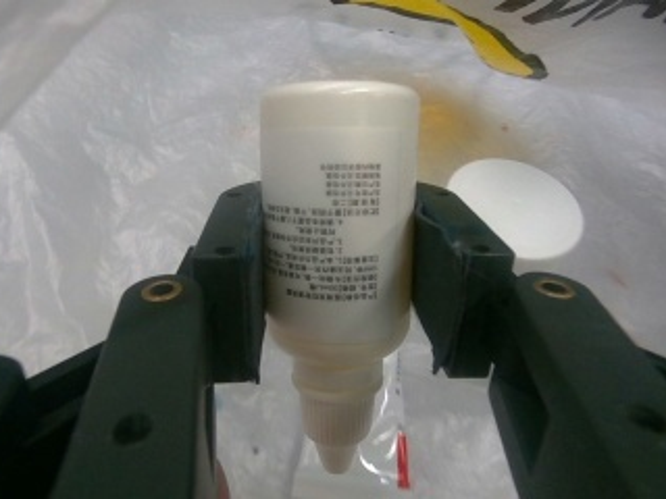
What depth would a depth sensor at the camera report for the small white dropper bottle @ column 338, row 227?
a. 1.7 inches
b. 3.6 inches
b. 3.6 inches

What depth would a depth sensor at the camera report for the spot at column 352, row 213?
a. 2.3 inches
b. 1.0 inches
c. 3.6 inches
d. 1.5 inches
c. 3.6 inches

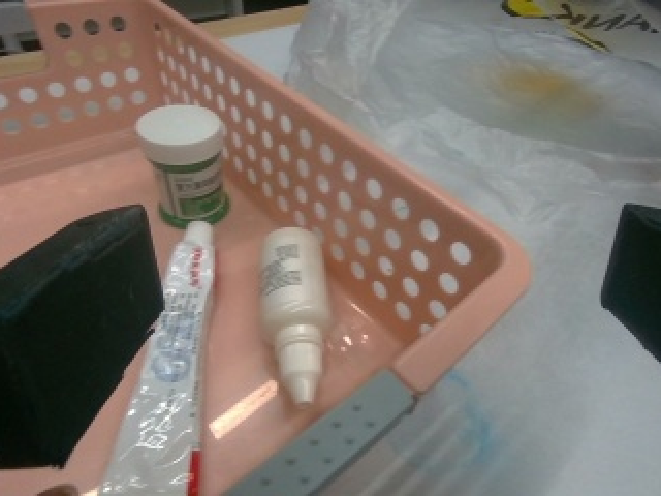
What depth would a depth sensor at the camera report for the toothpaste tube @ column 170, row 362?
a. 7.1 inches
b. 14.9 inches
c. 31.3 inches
a. 7.1 inches

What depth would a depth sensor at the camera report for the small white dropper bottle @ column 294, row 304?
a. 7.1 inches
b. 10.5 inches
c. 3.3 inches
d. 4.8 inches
a. 7.1 inches

